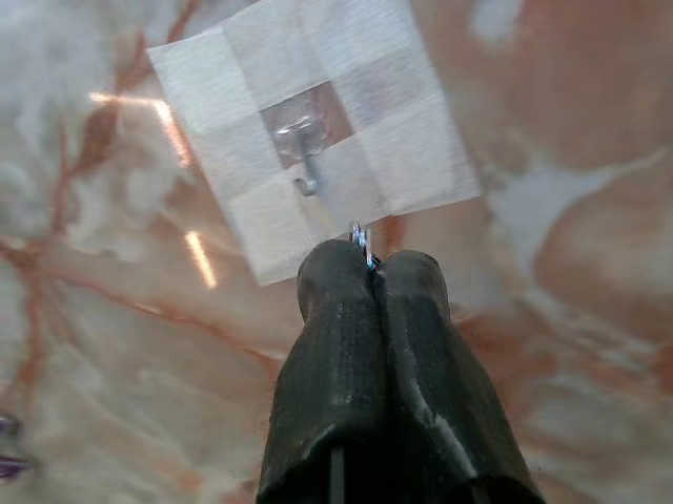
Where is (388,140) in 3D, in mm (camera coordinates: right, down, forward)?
(18, -43, 162)

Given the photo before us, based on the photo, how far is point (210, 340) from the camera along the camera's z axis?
219mm

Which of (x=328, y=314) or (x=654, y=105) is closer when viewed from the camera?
(x=328, y=314)

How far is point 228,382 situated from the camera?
22.7 cm

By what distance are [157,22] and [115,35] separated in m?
0.020

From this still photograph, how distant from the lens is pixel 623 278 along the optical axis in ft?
0.533

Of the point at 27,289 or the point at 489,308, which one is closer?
the point at 489,308

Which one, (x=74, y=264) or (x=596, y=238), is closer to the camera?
(x=596, y=238)

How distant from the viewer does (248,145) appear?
0.174 metres

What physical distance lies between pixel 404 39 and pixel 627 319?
139 mm

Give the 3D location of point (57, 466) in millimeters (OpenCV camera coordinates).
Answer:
(-199, 149, 293)

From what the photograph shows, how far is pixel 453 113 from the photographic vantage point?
153 mm

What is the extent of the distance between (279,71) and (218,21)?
30 millimetres

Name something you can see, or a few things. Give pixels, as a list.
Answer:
- thin silver key ring (360, 238)

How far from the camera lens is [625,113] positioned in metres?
0.142

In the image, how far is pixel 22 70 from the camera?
184mm

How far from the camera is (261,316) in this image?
206 mm

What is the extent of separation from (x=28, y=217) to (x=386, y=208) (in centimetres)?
18.4
